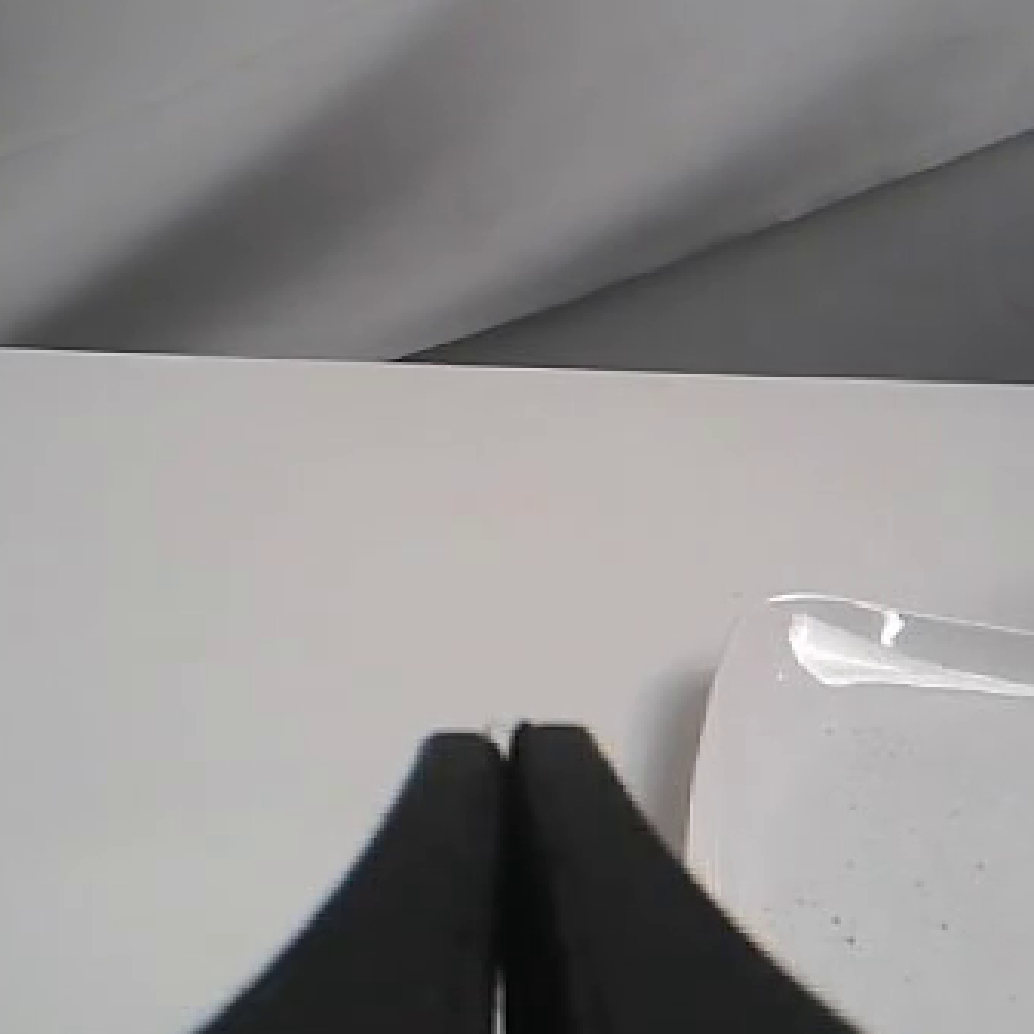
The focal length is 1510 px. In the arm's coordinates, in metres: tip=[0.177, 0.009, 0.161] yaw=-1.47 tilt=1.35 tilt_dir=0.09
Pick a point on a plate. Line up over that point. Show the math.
Plate: at (964, 875)
Going straight down, the gripper lands: below the image
Gap right in the image ≈ 0.124 m
Gap up in the image ≈ 0.177 m
Image right, in the arm's axes = (cos(yaw), sin(yaw)) = (cos(-1.47), sin(-1.47)) = (0.101, -0.995)
Image up, in the arm's axes = (-sin(yaw), cos(yaw)) = (0.995, 0.101)
Move = gap right × image right + gap up × image up = 0.124 × (0.101, -0.995) + 0.177 × (0.995, 0.101) = (0.189, -0.106) m
Target = tip + move = (0.177, 0.009) + (0.189, -0.106) = (0.366, -0.097) m
Length of the move = √(0.189² + (-0.106)²) = 0.217 m
Lined up before the move (within 0.02 m)? 0.217 ≥ 0.02, so no
